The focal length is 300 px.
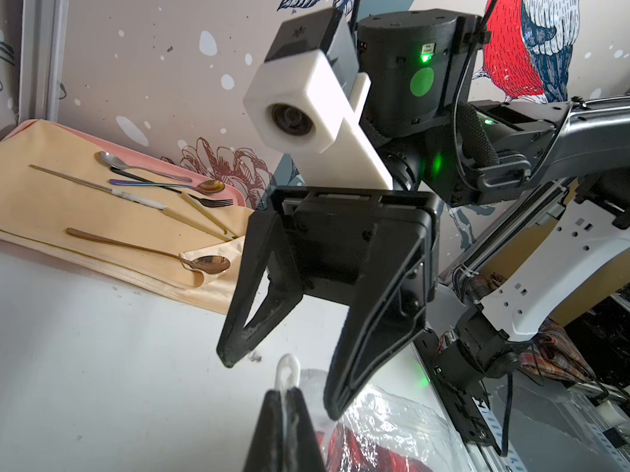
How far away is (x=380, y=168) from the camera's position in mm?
154

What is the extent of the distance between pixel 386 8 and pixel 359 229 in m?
0.509

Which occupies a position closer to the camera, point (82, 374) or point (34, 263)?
point (82, 374)

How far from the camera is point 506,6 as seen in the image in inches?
21.98

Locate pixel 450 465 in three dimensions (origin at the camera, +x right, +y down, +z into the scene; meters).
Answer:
(0.180, 0.289, 0.436)

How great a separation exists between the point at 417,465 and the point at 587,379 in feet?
2.102

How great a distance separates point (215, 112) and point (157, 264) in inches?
11.92

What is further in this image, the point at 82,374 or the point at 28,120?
the point at 28,120

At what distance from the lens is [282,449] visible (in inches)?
2.82

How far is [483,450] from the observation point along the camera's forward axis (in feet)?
1.612

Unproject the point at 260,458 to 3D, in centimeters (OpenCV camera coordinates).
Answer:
(-1.3, 4.7, 6.8)

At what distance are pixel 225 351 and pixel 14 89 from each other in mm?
593

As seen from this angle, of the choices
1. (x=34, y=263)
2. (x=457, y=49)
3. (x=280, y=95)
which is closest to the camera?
(x=280, y=95)

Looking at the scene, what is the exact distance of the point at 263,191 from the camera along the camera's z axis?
66.3 cm

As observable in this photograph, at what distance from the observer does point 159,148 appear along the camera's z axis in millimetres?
561

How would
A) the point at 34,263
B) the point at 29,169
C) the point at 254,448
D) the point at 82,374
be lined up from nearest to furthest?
the point at 254,448
the point at 82,374
the point at 34,263
the point at 29,169

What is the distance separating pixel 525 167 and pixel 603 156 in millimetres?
92

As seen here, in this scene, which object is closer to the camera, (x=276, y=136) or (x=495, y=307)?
(x=276, y=136)

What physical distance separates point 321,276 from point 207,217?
15.49 inches

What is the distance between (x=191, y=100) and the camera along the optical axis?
525 millimetres

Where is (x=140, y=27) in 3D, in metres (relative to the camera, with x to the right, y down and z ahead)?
(-0.280, -0.313, 0.446)

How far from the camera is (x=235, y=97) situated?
538 millimetres

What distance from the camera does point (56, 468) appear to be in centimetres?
21.0
